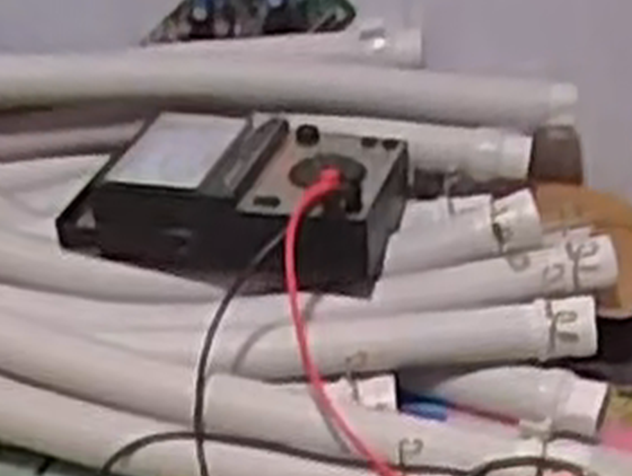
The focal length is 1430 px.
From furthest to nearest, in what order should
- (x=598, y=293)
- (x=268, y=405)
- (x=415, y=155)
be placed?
1. (x=415, y=155)
2. (x=598, y=293)
3. (x=268, y=405)

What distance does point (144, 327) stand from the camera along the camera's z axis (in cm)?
79.1

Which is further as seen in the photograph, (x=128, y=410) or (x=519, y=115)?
(x=519, y=115)

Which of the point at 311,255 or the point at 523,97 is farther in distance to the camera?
the point at 523,97

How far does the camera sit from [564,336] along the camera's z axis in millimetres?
797

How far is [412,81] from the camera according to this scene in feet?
2.962

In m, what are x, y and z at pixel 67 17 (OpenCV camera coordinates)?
(-0.208, -0.185, 1.235)

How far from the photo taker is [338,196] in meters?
0.767

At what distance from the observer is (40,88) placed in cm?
90.1

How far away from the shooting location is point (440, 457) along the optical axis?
70.4 centimetres

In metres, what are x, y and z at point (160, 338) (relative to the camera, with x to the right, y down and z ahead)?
(-0.085, 0.055, 0.785)

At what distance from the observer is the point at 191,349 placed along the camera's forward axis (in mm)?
780

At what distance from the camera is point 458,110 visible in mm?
910

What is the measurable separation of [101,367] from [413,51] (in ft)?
1.073

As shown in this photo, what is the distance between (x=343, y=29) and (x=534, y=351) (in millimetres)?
271

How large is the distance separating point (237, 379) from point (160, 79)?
0.232 meters

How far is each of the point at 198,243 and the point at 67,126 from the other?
170mm

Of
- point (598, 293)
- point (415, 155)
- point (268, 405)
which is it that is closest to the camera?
point (268, 405)

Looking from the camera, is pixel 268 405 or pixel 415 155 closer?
pixel 268 405

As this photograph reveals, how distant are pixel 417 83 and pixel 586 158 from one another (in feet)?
0.447

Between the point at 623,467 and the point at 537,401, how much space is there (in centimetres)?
6.4

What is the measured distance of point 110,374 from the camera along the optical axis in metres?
0.751

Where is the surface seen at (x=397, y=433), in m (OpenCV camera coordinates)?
(0.041, 0.099, 0.713)
